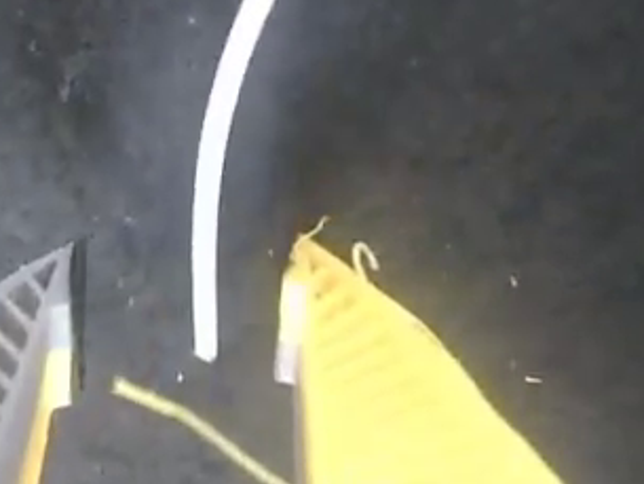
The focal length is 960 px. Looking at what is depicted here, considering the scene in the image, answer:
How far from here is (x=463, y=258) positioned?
0.499 feet

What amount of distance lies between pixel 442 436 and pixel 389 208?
5.2cm

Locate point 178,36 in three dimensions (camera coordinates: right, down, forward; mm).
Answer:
(-19, -27, 124)

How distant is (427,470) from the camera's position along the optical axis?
9.4cm

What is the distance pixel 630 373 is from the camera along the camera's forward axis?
0.171 m

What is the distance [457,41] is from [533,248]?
38 mm

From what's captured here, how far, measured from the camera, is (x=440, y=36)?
13.1 centimetres

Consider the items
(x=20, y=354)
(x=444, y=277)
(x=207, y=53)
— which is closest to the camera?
(x=20, y=354)

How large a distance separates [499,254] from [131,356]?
0.193 ft

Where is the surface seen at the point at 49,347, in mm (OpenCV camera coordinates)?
(-32, 13, 111)

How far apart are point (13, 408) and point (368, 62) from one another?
65 mm

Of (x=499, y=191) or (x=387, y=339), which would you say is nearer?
(x=387, y=339)

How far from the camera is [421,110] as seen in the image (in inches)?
5.37

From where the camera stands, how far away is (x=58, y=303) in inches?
4.44

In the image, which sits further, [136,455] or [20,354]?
[136,455]

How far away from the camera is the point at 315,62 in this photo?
129mm

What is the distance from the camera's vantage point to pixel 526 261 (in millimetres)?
154

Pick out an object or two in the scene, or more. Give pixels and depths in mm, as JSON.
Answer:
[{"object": "thin white dip tube", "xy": [256, 28], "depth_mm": 125}]
